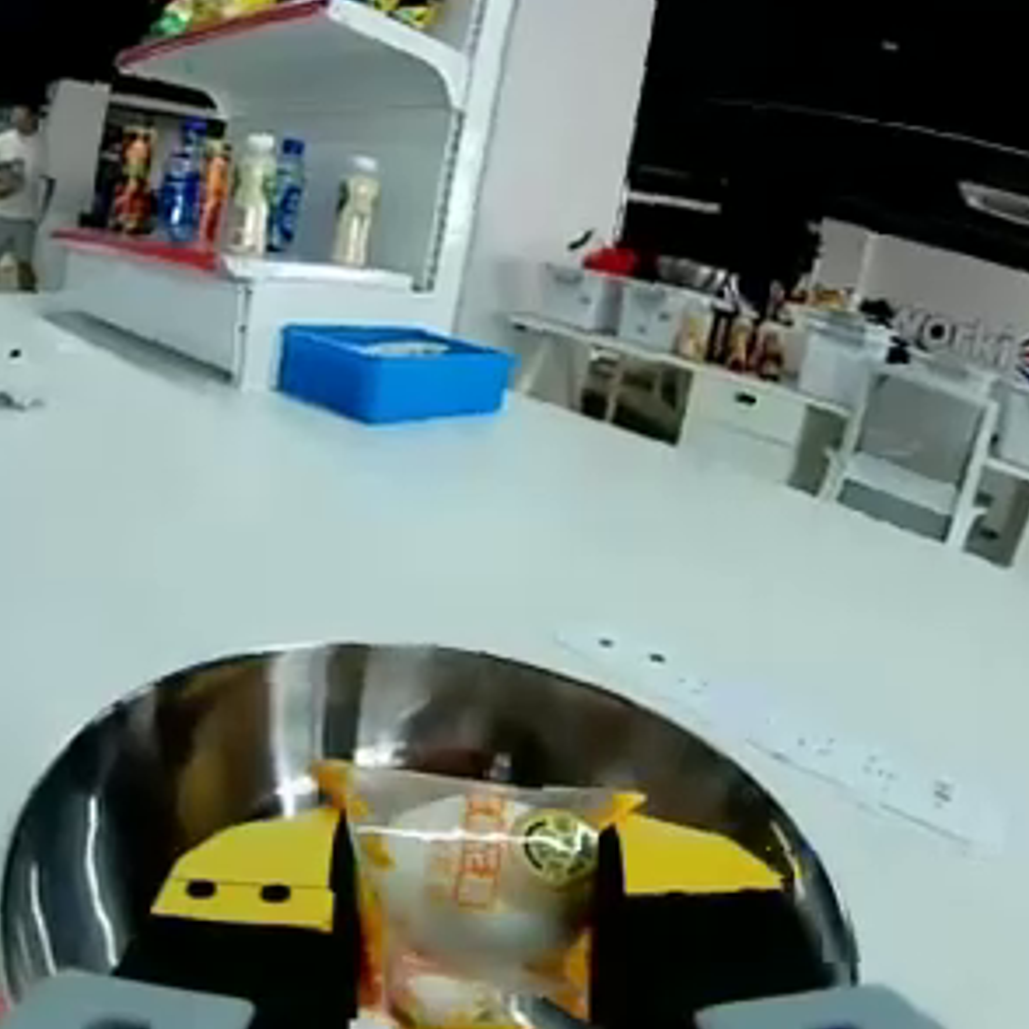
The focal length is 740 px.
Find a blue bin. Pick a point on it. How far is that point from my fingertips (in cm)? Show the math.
Where the fingertips would meet: at (524, 761), depth ≈ 12.8 cm
Blue bin: at (397, 369), depth ≈ 86.5 cm
Forward = object depth - fingertip depth = 86.5 - 12.8 = 73.7 cm
Right of the fingertips ≈ -8.9 cm
Down from the fingertips ≈ -16.4 cm
Straight-line distance = √(forward² + right² + down²) = √(73.7² + (-8.9)² + (-16.4)²) = 76.0 cm
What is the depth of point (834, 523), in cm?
80.3
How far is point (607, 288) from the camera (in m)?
2.657
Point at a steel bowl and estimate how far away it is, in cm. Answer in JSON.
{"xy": [134, 792], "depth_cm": 16.6}
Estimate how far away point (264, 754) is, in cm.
20.4
